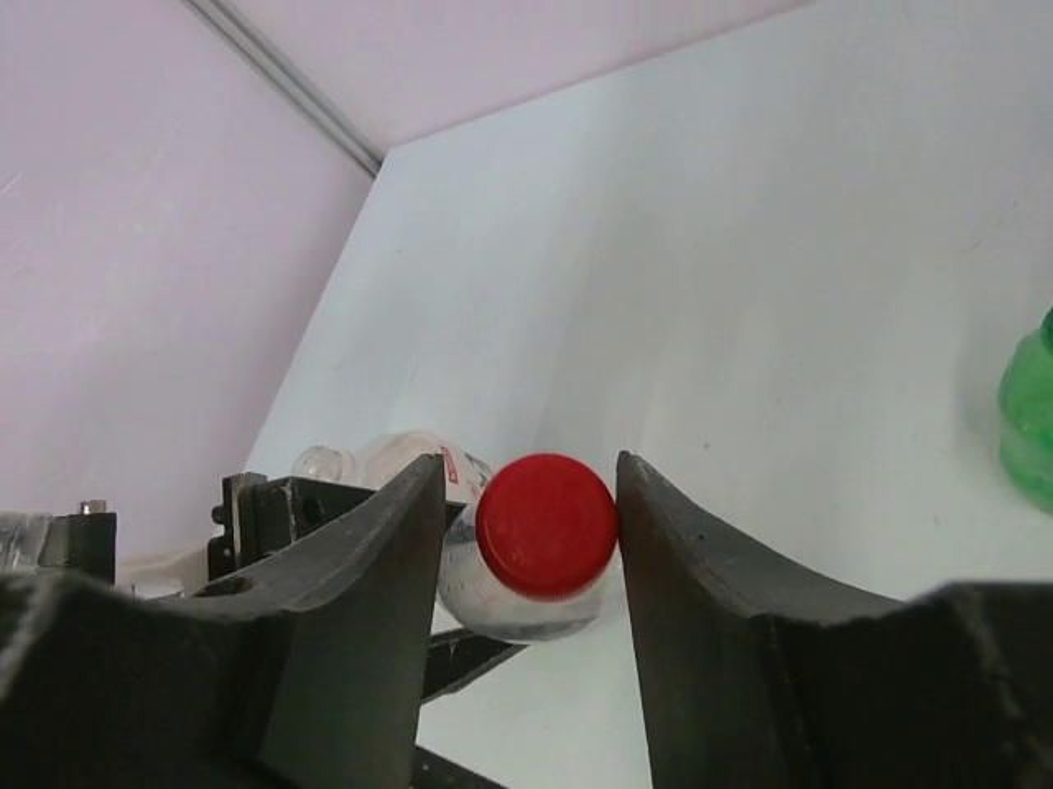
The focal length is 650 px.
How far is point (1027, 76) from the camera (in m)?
0.437
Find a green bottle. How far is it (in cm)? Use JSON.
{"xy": [1025, 393], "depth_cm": 25.6}
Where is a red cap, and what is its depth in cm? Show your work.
Location: (547, 518)
Edges: (546, 454), (546, 599)
Span in pixels = 599 - 454 = 145 px
Real span: about 3.0 cm
Distance from the camera = focal length * real span / span in pixels = 650 * 3.0 / 145 = 13.4 cm
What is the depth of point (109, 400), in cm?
70.4
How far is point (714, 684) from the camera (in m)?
0.068
